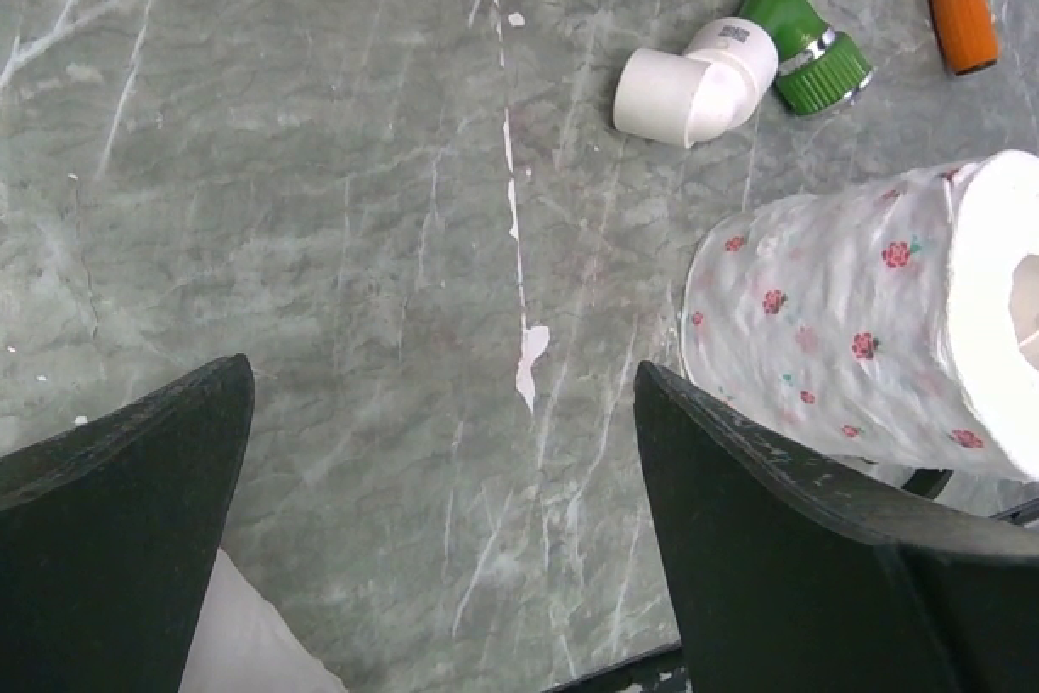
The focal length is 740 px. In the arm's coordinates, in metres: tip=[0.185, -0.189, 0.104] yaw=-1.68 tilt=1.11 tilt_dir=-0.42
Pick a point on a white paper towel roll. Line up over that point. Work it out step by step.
White paper towel roll: at (898, 311)
Going straight down, the gripper lands at: (288, 379)
Gap right in the picture ≈ 0.164 m
Gap up in the picture ≈ 0.023 m
Picture right, in the arm's axes = (cos(yaw), sin(yaw)) = (cos(-1.68), sin(-1.68)) = (-0.109, -0.994)
Picture up, in the arm's axes = (-sin(yaw), cos(yaw)) = (0.994, -0.109)
Move = gap right * picture right + gap up * picture up = 0.164 * (-0.109, -0.994) + 0.023 * (0.994, -0.109) = (0.005, -0.166) m
Goal = tip + move = (0.185, -0.189) + (0.005, -0.166) = (0.190, -0.355) m
Length of the move = sqrt(0.005^2 + (-0.166)^2) = 0.166 m
Lined up before moving (within 0.02 m)? 0.166 >= 0.02, so no
